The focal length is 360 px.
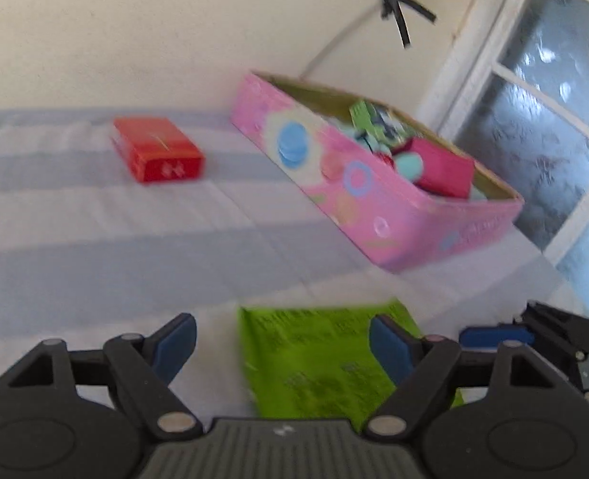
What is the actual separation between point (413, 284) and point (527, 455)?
0.771 ft

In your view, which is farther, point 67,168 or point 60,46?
point 60,46

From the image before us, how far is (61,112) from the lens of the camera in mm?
302

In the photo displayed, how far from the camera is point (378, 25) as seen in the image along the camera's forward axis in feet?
1.639

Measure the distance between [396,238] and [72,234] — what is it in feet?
0.727

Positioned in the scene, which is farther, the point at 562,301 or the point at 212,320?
the point at 562,301

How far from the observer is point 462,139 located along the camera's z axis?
71.8 centimetres

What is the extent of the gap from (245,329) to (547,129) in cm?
71.3

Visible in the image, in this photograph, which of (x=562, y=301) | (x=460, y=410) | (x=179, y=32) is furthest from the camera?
(x=562, y=301)

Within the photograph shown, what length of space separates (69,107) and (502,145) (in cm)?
76.6

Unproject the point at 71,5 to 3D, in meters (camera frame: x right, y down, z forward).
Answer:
(-0.222, -0.236, 0.249)

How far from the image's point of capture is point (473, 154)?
705 millimetres

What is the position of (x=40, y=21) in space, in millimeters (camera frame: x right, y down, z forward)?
(-252, -219, 238)

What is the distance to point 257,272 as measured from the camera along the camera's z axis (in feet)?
0.722

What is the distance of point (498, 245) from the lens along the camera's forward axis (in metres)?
0.431

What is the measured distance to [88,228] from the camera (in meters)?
0.192

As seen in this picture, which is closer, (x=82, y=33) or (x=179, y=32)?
(x=82, y=33)

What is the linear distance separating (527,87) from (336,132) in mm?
575

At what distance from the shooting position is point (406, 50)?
22.50 inches

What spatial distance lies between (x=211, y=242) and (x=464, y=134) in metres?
0.691

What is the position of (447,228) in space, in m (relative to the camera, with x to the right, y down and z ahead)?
(0.128, -0.009, 0.279)

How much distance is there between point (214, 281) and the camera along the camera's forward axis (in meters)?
0.201

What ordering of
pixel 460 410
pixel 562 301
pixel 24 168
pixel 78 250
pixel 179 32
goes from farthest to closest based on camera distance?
pixel 562 301 > pixel 179 32 > pixel 24 168 > pixel 78 250 > pixel 460 410
